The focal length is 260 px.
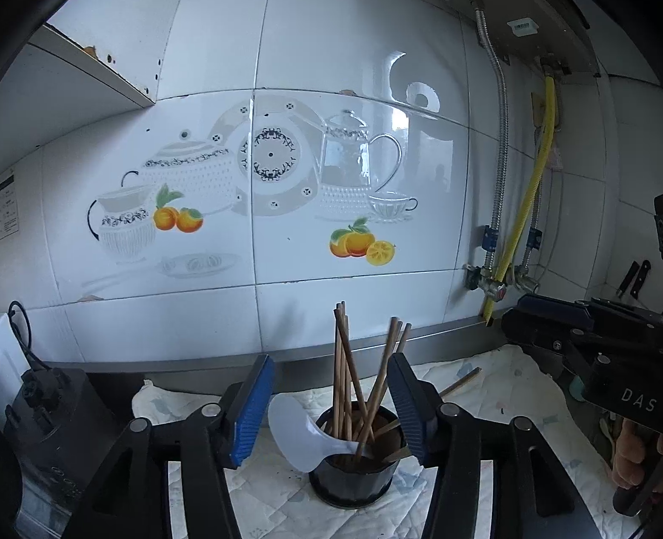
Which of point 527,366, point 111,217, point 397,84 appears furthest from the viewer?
point 527,366

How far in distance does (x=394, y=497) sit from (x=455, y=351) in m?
0.30

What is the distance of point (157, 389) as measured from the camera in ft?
0.95

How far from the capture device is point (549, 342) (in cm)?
9.6

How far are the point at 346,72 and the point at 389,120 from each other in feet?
0.29

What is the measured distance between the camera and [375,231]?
13.86 inches

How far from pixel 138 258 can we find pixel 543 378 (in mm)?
756

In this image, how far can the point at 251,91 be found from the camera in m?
0.24

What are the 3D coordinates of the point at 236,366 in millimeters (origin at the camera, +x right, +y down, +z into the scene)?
(-132, 132, 328)

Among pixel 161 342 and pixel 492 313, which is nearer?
pixel 161 342

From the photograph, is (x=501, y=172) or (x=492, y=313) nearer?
(x=501, y=172)

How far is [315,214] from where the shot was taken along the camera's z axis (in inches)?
12.59

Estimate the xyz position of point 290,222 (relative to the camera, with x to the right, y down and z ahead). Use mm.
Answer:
(-50, -58, 314)

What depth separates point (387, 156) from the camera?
320mm

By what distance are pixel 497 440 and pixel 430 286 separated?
0.38m

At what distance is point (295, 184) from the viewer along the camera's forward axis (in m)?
0.30

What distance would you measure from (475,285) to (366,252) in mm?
237

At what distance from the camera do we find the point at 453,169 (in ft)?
1.17

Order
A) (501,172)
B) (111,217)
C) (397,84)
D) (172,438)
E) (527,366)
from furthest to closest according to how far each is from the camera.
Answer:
(527,366) > (501,172) > (397,84) > (111,217) > (172,438)

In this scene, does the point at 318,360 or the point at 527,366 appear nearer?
the point at 318,360

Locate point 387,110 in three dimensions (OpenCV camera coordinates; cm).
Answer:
(7.5, -21.4, 29.9)

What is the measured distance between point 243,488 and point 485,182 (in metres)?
0.60

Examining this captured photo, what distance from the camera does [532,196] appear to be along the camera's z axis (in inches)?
13.45
